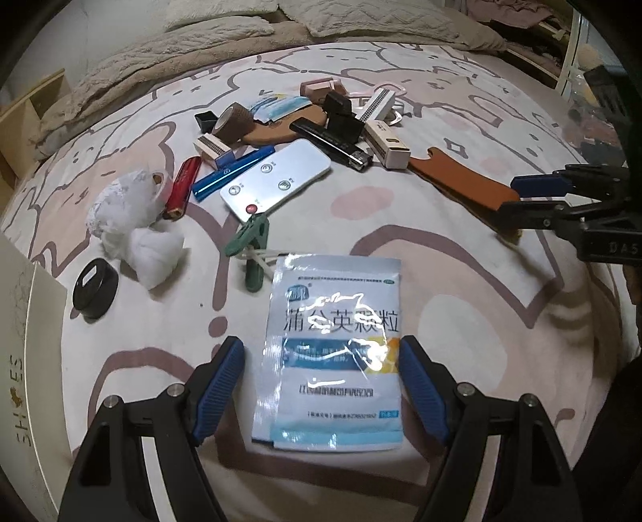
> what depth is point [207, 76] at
15.0 inches
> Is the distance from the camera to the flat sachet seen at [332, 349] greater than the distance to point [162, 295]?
no
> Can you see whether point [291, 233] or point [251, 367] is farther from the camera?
point [291, 233]
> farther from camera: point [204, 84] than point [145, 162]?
yes
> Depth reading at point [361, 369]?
4.2 inches
